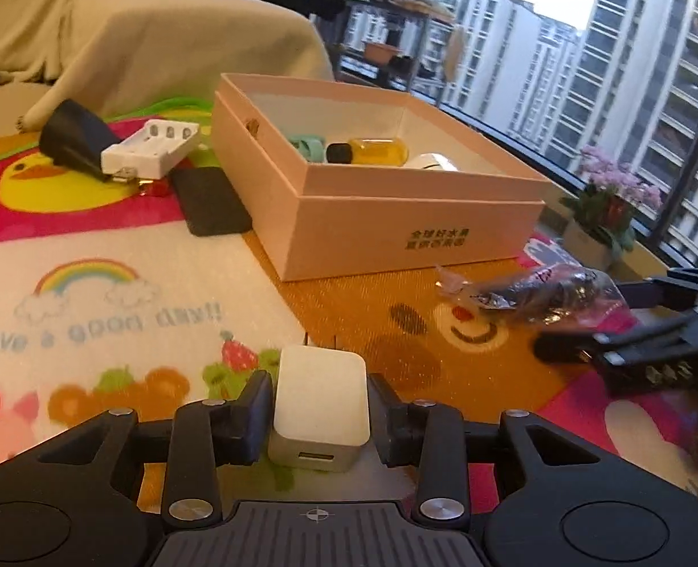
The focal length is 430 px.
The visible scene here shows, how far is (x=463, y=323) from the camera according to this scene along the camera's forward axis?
0.238 meters

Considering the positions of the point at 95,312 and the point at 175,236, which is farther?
the point at 175,236

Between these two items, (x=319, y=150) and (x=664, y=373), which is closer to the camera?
(x=664, y=373)

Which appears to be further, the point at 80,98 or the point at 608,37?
the point at 608,37

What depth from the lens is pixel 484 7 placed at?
2.100 m

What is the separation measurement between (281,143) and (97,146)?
0.499ft

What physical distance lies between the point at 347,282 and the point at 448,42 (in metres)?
2.261

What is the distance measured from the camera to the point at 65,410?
130 millimetres

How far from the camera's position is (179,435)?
0.081 metres

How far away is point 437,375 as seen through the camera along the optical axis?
7.89 inches

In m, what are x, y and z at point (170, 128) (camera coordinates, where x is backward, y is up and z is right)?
(-0.301, 0.123, -0.139)

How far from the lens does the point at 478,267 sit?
0.295 metres

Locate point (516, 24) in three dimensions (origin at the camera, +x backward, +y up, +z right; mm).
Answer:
(-2026, 1501, 1009)

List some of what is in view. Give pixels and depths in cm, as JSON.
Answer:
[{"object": "open pink box", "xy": [406, 226], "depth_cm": 23.8}, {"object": "yellow bottle", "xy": [380, 150], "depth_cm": 37.6}, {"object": "play mat", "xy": [98, 272], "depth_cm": 19.3}, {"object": "white charger", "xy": [321, 420], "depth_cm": 12.3}]

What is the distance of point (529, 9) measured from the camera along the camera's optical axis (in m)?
1.940

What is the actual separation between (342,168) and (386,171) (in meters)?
0.026

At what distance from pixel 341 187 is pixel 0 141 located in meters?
0.361

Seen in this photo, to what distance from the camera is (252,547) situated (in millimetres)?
52
